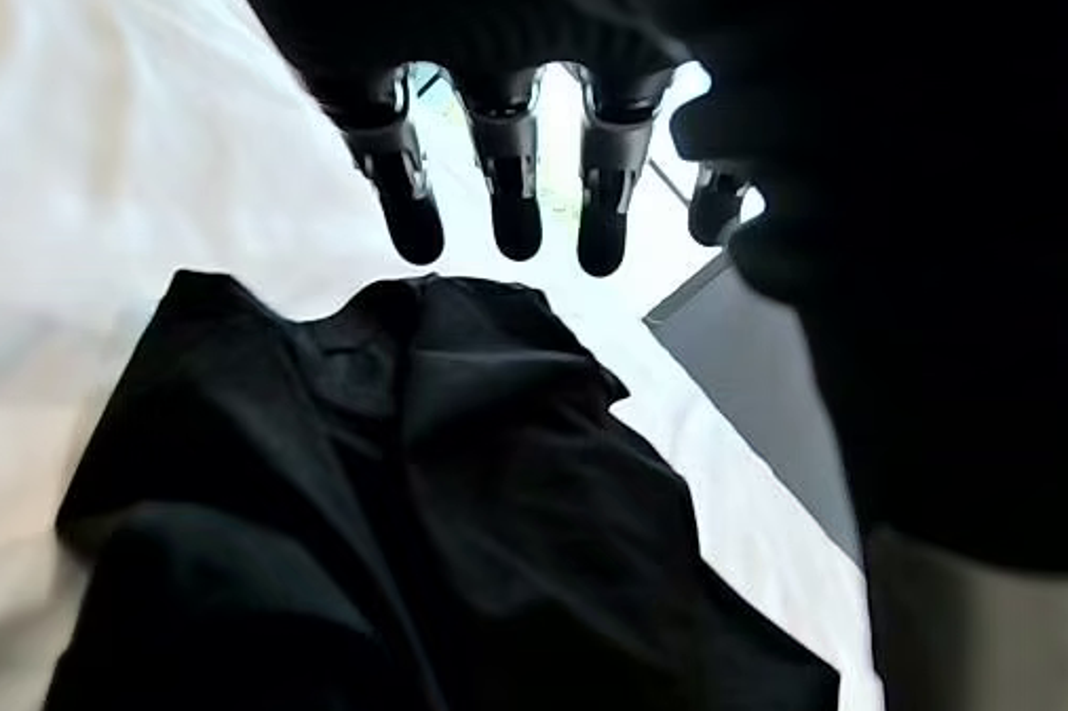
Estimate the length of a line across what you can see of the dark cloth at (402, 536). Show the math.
Actual span ≈ 17.7 cm
Edge pixels: (64, 536), (695, 536)
Span in the image = 695 - 64 = 631 px
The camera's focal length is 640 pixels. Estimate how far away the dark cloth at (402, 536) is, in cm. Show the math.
Depth = focal length × actual span / span in the image = 640 × 17.7 / 631 = 18.0 cm
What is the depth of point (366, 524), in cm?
16.3
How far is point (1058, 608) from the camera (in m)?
0.064
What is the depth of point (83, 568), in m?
0.142
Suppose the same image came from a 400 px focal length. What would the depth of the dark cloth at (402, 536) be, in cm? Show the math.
Depth = focal length × actual span / span in the image = 400 × 17.7 / 631 = 11.2 cm
